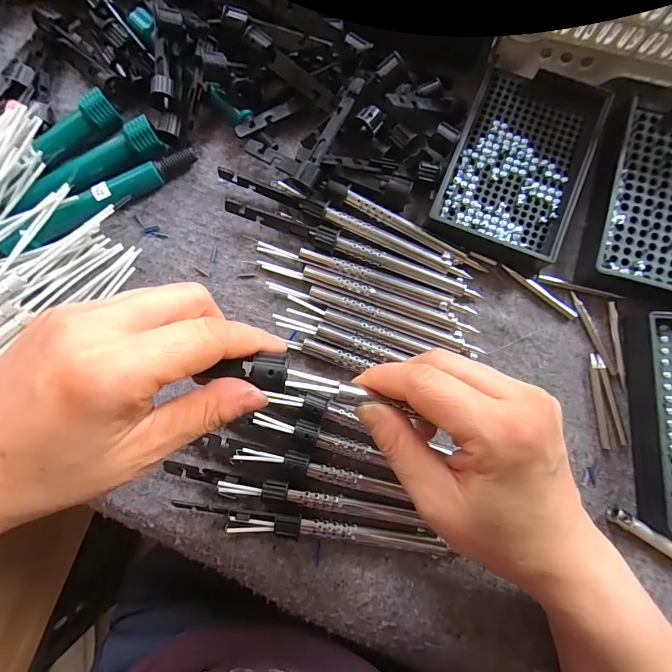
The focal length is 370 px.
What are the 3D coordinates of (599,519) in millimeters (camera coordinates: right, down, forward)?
(178, 124, 250)

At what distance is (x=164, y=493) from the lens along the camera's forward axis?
0.257m

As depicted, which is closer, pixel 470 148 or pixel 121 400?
pixel 121 400

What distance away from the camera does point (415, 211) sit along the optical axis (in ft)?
0.911

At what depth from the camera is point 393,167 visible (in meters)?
0.266

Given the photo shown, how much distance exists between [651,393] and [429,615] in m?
0.203

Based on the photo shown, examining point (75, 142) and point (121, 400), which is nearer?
point (121, 400)

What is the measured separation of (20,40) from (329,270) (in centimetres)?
32.0

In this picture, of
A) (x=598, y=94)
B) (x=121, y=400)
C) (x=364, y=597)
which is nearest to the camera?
(x=121, y=400)

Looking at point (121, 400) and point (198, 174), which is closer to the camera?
point (121, 400)

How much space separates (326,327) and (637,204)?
0.235 meters

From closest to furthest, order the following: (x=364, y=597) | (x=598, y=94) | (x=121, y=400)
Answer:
(x=121, y=400) < (x=364, y=597) < (x=598, y=94)

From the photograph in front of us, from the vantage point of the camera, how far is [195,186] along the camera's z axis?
0.939 ft

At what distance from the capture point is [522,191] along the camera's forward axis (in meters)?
0.266

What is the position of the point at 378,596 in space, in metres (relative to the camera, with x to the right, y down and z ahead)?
(0.028, 0.170, 0.243)

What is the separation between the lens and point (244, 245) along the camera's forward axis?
0.914 feet

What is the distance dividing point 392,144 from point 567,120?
13.1 cm

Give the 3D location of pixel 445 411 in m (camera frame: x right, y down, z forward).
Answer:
(0.047, 0.032, 0.160)

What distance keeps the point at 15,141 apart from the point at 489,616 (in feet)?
1.493

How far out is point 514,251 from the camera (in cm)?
26.3

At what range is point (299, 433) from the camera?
0.244 meters

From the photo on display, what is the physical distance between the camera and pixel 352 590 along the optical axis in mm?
244

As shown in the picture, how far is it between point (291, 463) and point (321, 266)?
0.446 feet
